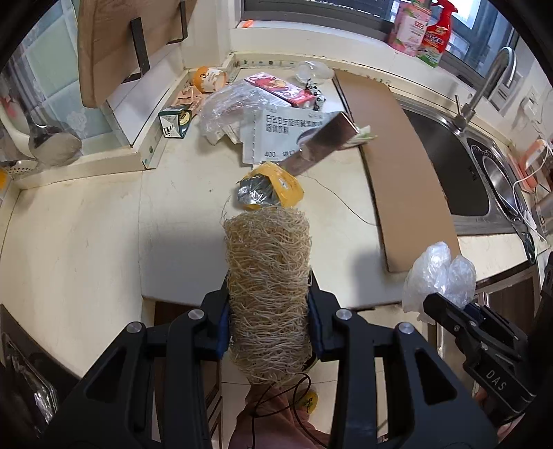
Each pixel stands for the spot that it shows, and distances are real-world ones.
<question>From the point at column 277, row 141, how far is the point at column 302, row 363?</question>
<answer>Approximately 26.7cm.</answer>
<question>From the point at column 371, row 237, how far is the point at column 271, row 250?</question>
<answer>Approximately 20.7cm.</answer>
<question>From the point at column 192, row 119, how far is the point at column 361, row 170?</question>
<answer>Approximately 30.0cm.</answer>
